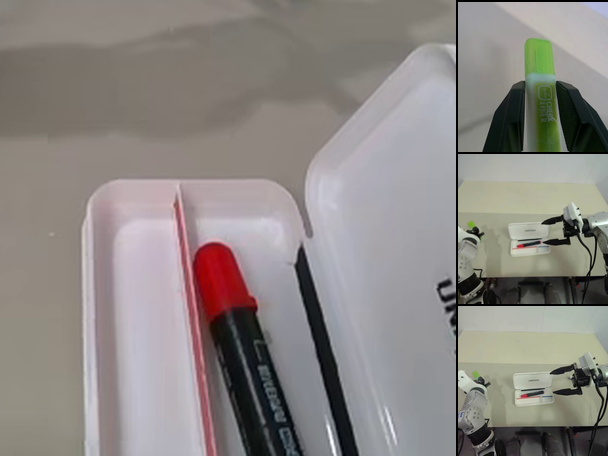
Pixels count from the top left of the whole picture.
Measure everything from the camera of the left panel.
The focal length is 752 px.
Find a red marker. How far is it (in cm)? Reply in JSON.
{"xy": [261, 407], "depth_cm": 24.7}
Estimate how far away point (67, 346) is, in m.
0.277
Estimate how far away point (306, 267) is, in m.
0.296
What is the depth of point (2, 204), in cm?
31.8
